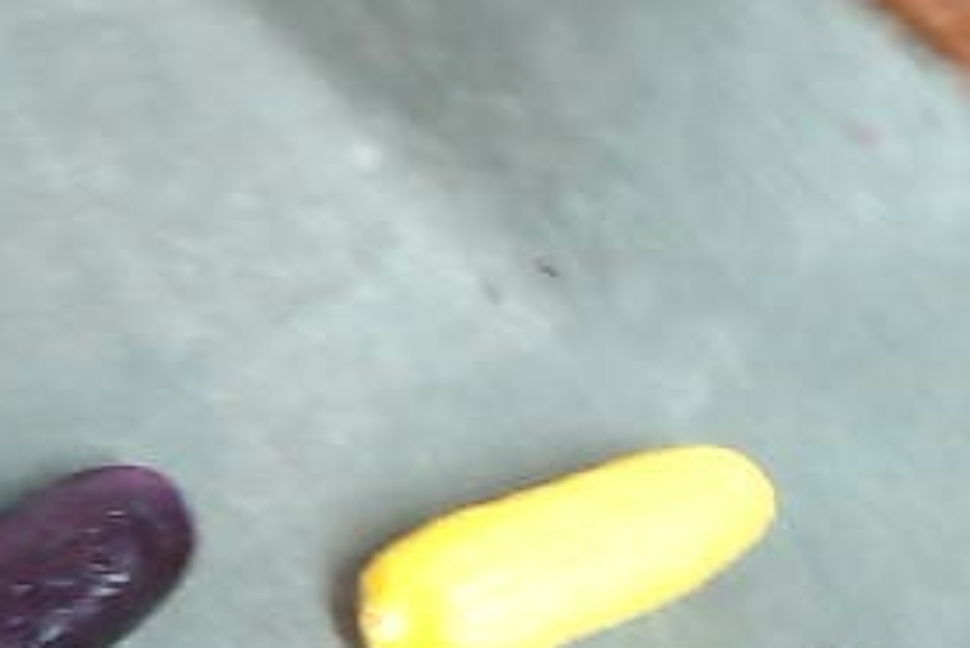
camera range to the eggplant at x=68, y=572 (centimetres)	36
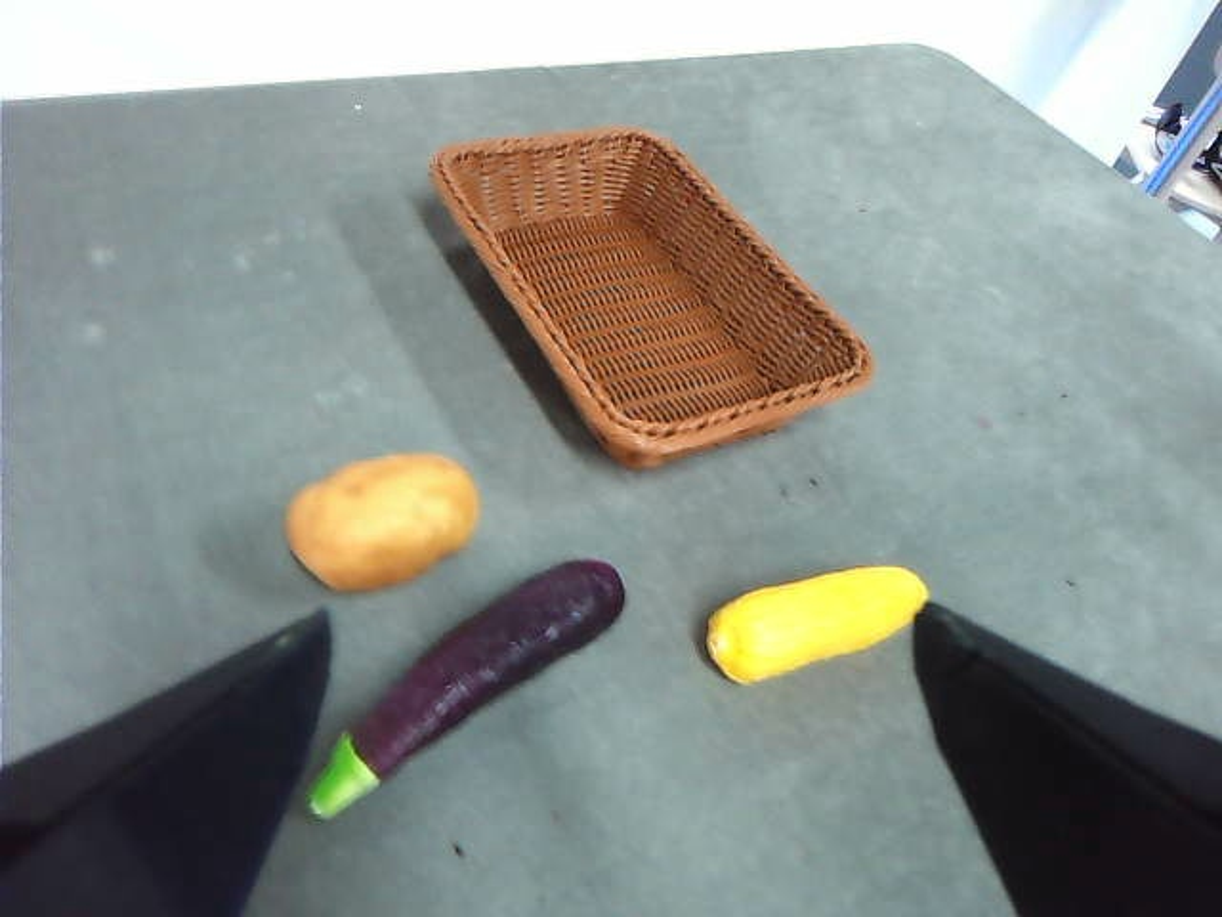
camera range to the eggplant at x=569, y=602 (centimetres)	41
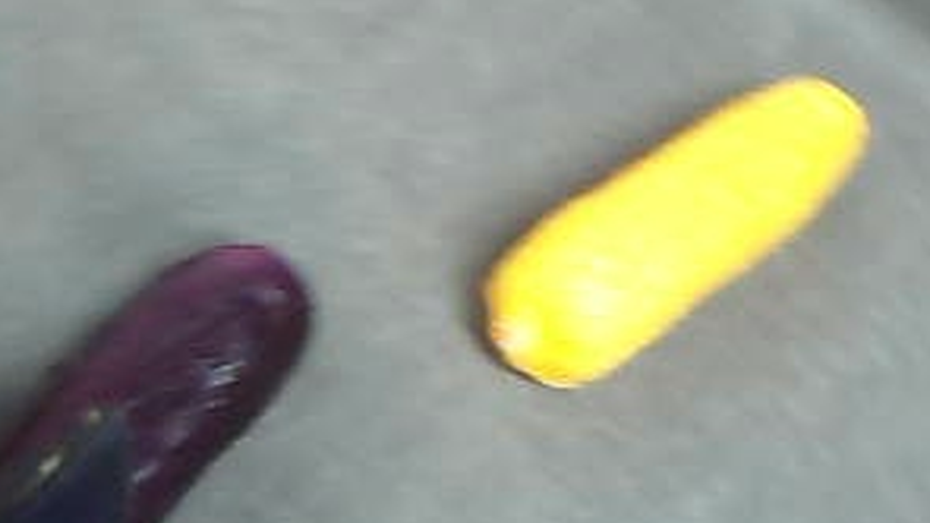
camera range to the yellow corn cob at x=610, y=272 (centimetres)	36
